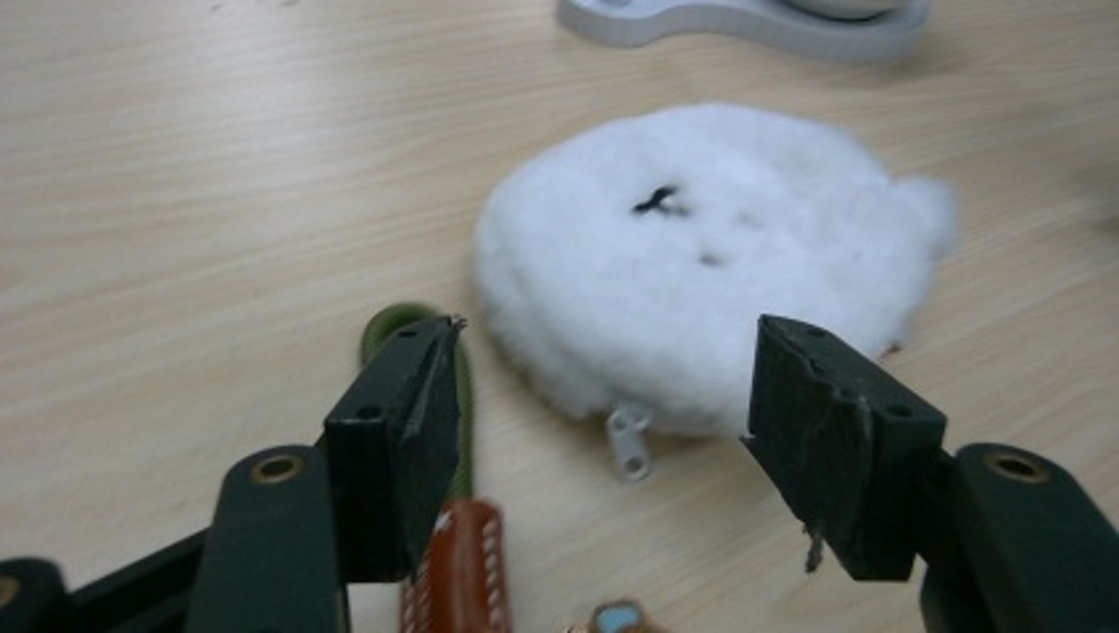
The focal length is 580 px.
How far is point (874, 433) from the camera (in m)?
0.070
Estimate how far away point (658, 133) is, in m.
0.205
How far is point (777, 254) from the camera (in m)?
0.175
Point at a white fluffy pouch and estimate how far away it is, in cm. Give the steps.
Location: (708, 217)
Edge pixels: (476, 232), (916, 305)
Apparent span = √((916 − 476)² + (305 − 232)²) = 446 px
Physical span ≈ 13.3 cm
Distance = focal length × physical span / apparent span = 580 × 13.3 / 446 = 17.3 cm
